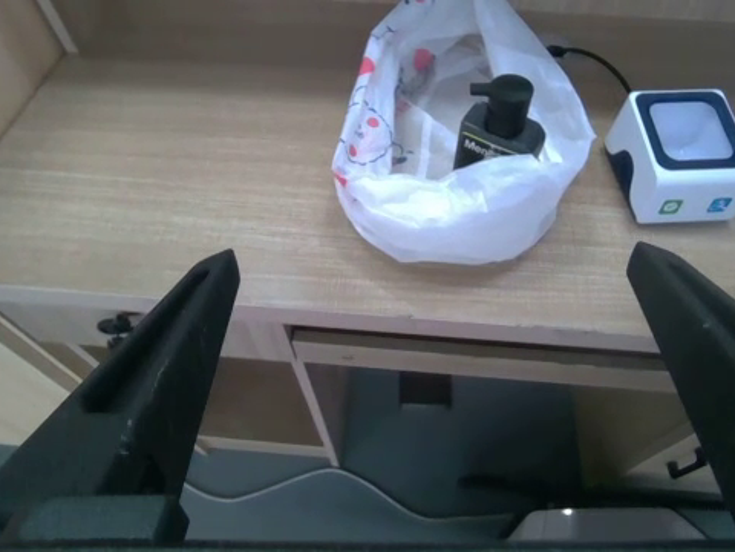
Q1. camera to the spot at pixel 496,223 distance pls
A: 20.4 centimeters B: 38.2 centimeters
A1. B

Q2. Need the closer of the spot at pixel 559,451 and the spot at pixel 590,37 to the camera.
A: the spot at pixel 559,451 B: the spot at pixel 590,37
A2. B

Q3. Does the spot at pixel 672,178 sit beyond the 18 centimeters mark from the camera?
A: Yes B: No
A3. A

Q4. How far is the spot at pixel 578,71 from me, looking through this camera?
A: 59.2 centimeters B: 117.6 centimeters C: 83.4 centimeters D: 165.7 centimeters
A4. A

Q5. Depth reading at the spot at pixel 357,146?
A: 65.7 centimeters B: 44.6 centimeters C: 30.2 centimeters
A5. B

